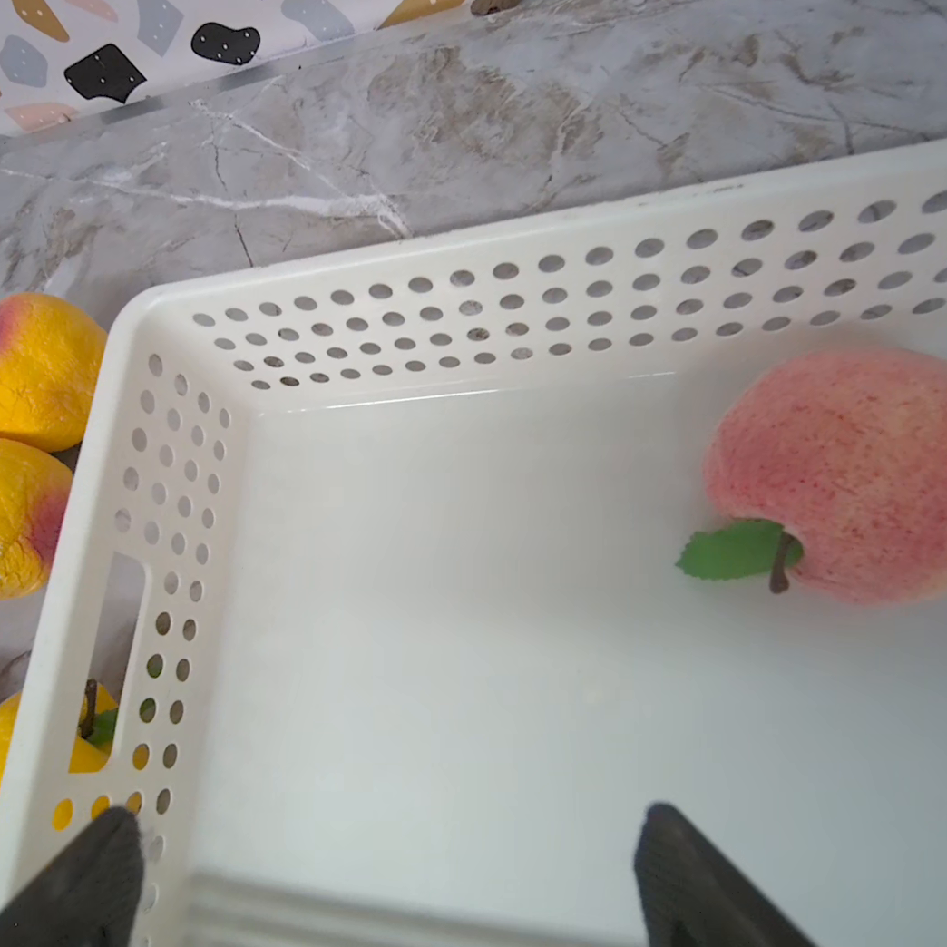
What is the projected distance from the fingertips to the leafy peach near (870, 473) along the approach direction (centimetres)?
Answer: 7.6 centimetres
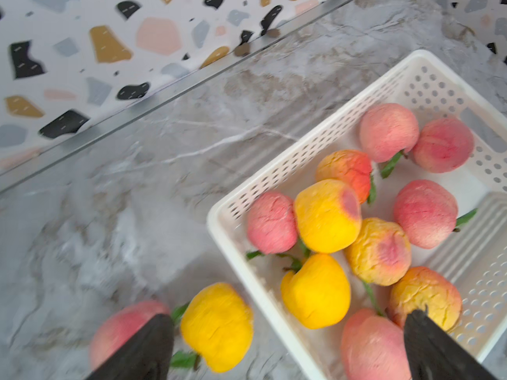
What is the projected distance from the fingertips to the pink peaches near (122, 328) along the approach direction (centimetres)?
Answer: 8.9 centimetres
